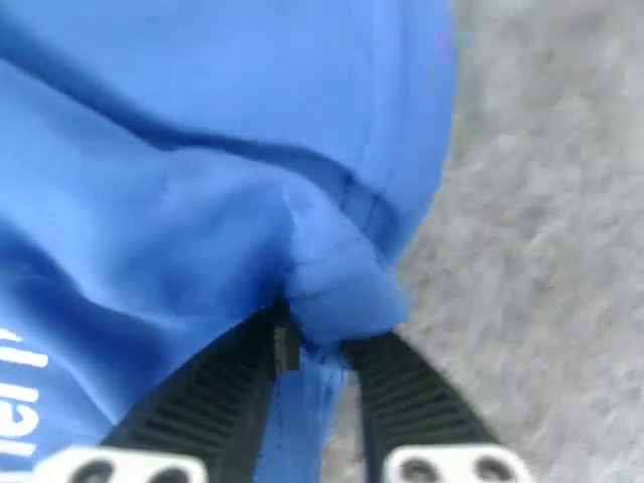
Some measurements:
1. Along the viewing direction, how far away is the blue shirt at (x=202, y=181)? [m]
0.101
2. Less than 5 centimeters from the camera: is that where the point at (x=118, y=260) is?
Nope.
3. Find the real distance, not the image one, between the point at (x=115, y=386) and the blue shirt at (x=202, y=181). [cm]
5.8
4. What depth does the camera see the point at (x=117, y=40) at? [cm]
9.7
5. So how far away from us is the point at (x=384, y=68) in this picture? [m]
0.101
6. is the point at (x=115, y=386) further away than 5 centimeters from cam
Yep.
